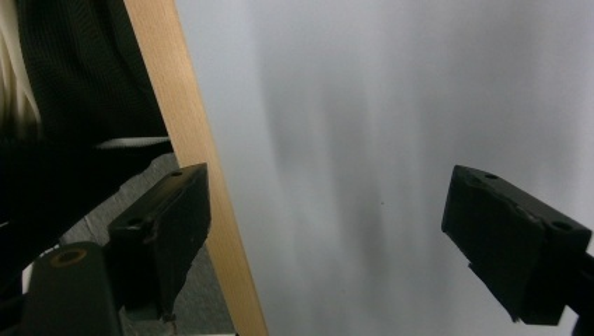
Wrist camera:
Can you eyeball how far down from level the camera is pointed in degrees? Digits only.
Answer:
70
